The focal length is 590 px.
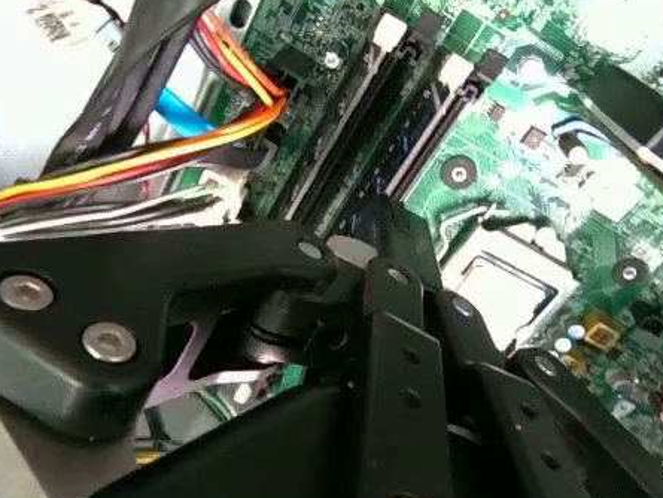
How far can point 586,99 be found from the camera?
0.155m

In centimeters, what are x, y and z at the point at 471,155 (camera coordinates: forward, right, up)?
(19.3, 4.6, 3.0)

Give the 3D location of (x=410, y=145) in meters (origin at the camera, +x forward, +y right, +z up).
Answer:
(0.179, 0.024, 0.031)

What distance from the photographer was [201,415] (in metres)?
0.278

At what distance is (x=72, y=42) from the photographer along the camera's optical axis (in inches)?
5.60

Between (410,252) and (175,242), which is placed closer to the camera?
(175,242)

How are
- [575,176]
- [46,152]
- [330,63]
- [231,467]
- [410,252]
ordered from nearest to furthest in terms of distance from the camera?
1. [231,467]
2. [410,252]
3. [330,63]
4. [575,176]
5. [46,152]

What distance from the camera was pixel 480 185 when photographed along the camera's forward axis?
19.8cm

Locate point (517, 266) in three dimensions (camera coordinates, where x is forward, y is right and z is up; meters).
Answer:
(0.207, 0.066, -0.006)

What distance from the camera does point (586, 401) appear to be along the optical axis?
0.367ft

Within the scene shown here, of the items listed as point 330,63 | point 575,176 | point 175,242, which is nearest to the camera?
point 175,242

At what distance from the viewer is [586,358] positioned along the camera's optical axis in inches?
9.08

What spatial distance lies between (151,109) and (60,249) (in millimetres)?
73

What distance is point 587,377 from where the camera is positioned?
0.237 m

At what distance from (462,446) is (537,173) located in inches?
5.06

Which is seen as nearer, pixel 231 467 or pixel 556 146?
pixel 231 467

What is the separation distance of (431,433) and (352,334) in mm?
30

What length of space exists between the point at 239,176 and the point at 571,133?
0.104 m

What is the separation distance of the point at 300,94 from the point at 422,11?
47 millimetres

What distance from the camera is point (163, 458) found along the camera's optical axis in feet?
0.217

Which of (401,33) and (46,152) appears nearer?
(401,33)

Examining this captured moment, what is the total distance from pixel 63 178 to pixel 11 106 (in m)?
0.089

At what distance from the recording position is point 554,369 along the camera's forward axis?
12.0 centimetres
